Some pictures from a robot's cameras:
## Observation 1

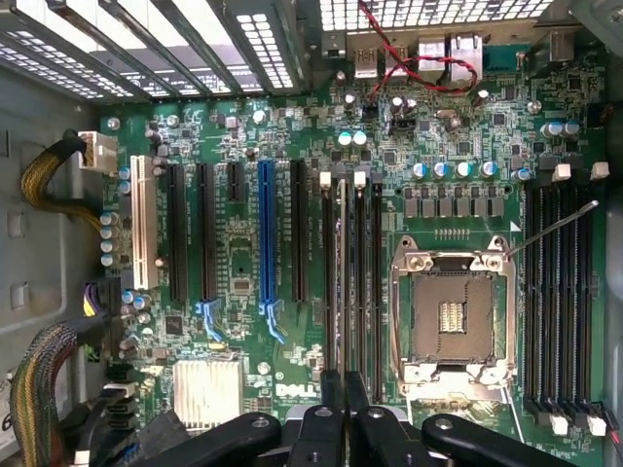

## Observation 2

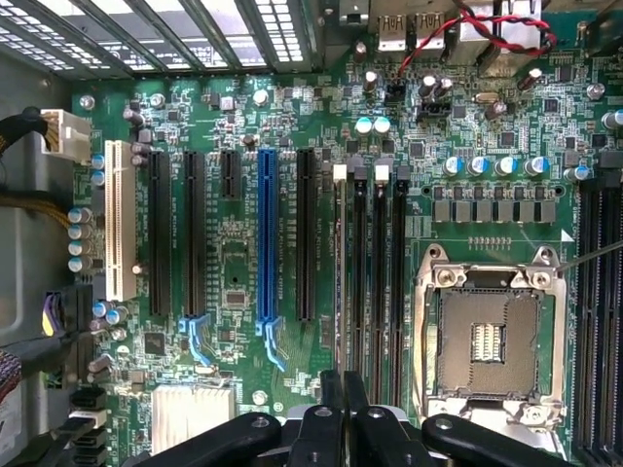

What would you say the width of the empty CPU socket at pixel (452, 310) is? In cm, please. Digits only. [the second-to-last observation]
4.9
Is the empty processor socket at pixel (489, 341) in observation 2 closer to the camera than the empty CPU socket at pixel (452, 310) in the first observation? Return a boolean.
true
